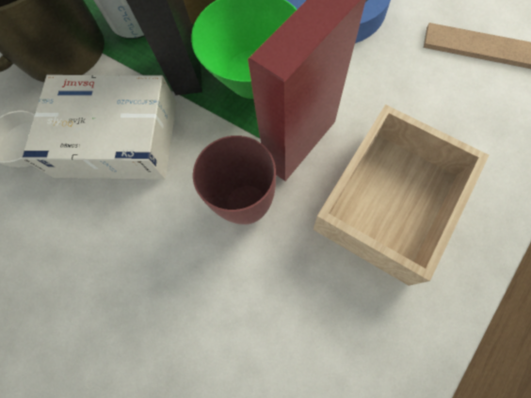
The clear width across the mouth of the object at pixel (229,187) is 5cm.
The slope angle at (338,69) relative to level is 90 degrees.
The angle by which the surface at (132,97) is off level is 0 degrees.
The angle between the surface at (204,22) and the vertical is 19 degrees.
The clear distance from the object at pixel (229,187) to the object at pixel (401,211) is 3cm.
